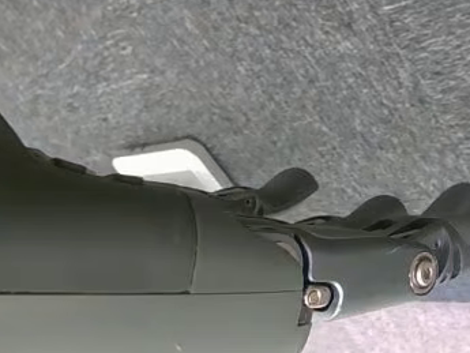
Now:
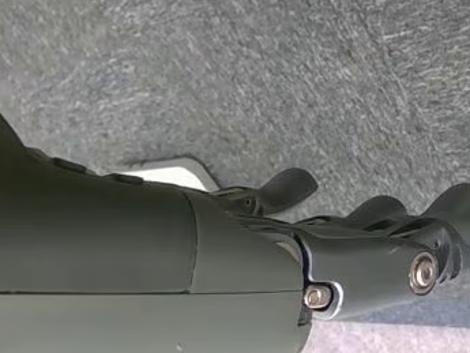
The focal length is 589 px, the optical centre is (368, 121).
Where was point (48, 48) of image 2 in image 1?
[43, 32]
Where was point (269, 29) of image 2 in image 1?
[267, 3]
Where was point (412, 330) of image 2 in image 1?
[418, 307]
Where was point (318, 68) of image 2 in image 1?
[318, 42]
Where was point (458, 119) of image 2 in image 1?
[462, 89]
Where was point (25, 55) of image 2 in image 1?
[20, 40]
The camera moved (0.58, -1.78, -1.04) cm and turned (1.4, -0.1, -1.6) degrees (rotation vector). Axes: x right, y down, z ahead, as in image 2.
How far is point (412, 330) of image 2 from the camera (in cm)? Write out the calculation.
Same point in image 1: (418, 307)
Lens distortion: small
Corrected for the turn = (418, 307) rotated by (-1.4, 0.1, 1.6) degrees = (414, 324)
Shift in y = 324 − 330 = -6 px, too small to triangulate
Estimated depth ≈ 126.2 cm
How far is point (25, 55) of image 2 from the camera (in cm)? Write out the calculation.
Same point in image 1: (20, 40)
Lens distortion: small
Corrected for the turn = (20, 40) rotated by (-1.4, 0.1, 1.6) degrees = (25, 45)
Shift in y = 45 − 55 = -10 px
Pixels from centre = 45 − 121 = -76 px
Depth = (focal length × move down − pixels from centre × move ahead) / shift = (589 × (-1.78) − (-76) × (-1.04)) / (-10) = (-1048.42 − 79.04) / (-10) = -1127.46 / (-10) = 112.7 cm
